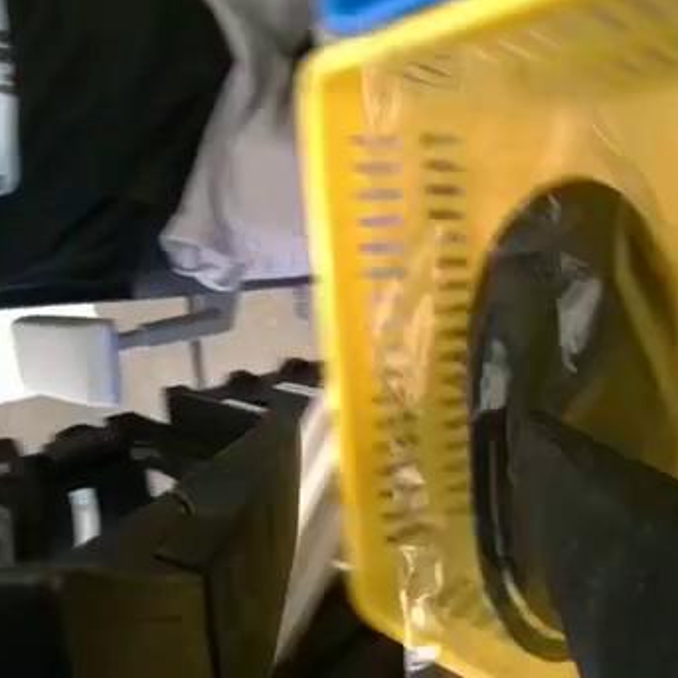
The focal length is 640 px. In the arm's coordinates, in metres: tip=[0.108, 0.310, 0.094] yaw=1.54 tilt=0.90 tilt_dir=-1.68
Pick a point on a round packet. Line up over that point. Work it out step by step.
Round packet: at (548, 394)
Spot straight below the gripper: (561, 375)
Gap right in the image ≈ -0.003 m
Gap up in the image ≈ -0.005 m
Image right, in the arm's axes = (cos(yaw), sin(yaw)) = (cos(1.54), sin(1.54)) = (0.031, 1.000)
Image up, in the arm's axes = (-sin(yaw), cos(yaw)) = (-1.000, 0.031)
Move = gap right × image right + gap up × image up = -0.003 × (0.031, 1.000) + (-0.005) × (-1.000, 0.031) = (0.005, -0.003) m
Goal = tip + move = (0.108, 0.310) + (0.005, -0.003) = (0.113, 0.307) m
Distance to move = √(0.005² + (-0.003)²) = 0.006 m
Lined up to begin with (within 0.02 m)? 0.006 < 0.02, so yes
